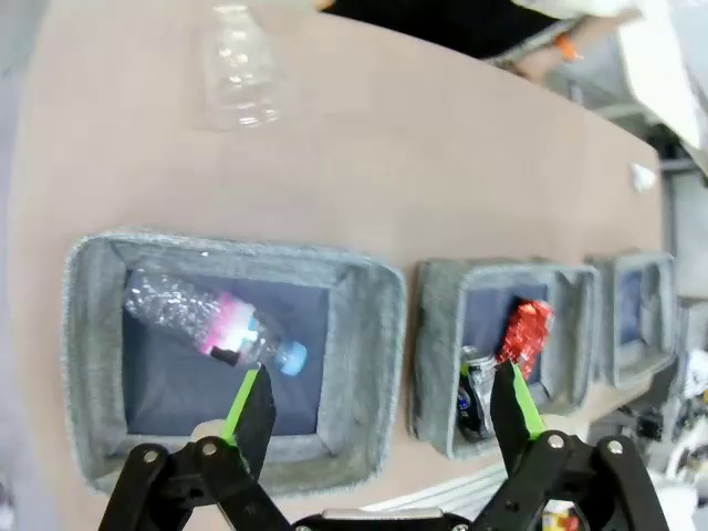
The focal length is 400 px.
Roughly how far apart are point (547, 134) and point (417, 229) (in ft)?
1.004

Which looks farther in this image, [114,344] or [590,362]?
[590,362]

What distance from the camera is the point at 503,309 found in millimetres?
524

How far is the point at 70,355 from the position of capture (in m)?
0.246

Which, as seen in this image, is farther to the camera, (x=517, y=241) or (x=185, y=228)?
(x=517, y=241)

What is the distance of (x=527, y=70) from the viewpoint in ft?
2.088

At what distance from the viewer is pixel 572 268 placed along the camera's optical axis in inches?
18.91

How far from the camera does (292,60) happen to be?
389 millimetres

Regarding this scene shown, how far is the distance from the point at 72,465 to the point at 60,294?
0.590 feet

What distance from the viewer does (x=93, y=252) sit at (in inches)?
11.05

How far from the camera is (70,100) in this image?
291 millimetres

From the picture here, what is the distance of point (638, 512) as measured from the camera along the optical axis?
61mm

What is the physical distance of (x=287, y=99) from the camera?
1.276ft

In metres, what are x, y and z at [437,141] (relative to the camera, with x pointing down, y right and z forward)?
(-0.160, 0.099, 0.472)

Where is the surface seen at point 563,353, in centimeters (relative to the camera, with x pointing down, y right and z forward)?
(12.9, 32.2, 56.0)

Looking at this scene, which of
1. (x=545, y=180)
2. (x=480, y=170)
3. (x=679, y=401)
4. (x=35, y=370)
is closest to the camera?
(x=35, y=370)

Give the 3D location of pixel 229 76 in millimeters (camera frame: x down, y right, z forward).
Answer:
(-197, -130, 361)

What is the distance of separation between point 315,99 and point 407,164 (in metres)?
0.130

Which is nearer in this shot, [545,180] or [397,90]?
[397,90]

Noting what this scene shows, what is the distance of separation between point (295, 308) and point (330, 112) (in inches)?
8.34

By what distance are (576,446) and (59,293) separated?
39.8 cm

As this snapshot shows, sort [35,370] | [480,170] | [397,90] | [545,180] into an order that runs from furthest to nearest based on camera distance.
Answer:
[545,180], [480,170], [397,90], [35,370]

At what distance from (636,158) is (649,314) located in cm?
34.5
